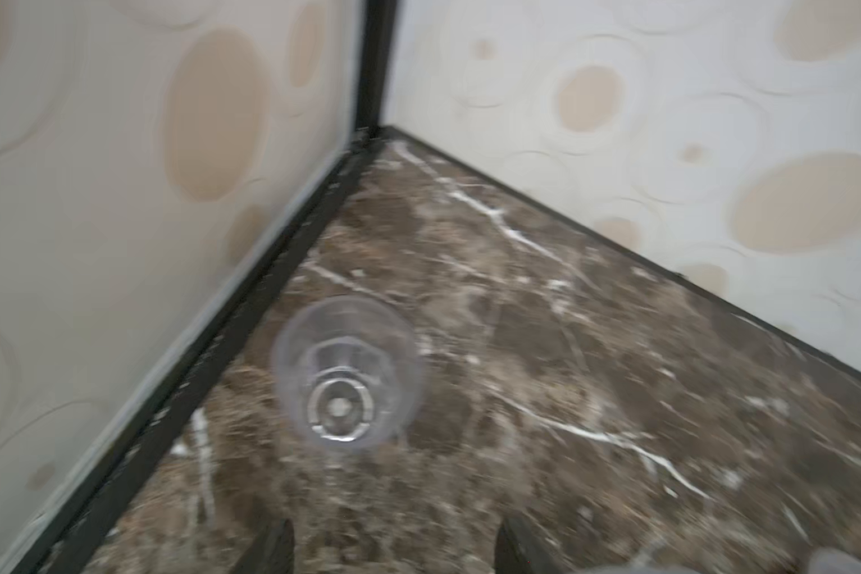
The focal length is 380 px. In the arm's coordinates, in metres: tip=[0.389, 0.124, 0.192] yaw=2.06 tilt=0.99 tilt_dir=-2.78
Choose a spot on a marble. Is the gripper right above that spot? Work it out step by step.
Marble: at (619, 414)
Going straight down, the gripper lands at: (335, 550)
Offset right in the picture ≈ 0.242 m
Offset up in the picture ≈ 0.097 m
Picture right, in the arm's axes = (cos(yaw), sin(yaw)) = (cos(2.06), sin(2.06)) = (-0.470, 0.883)
Picture up, in the arm's axes = (-sin(yaw), cos(yaw)) = (-0.883, -0.470)
Move = offset right × picture right + offset up × picture up = 0.242 × (-0.470, 0.883) + 0.097 × (-0.883, -0.470) = (-0.199, 0.168) m
New position = tip + move = (0.389, 0.124) + (-0.199, 0.168) = (0.190, 0.292) m
Distance to move = √((-0.199)² + 0.168²) = 0.260 m
Lined up (within 0.02 m)? 0.260 ≥ 0.02, so no
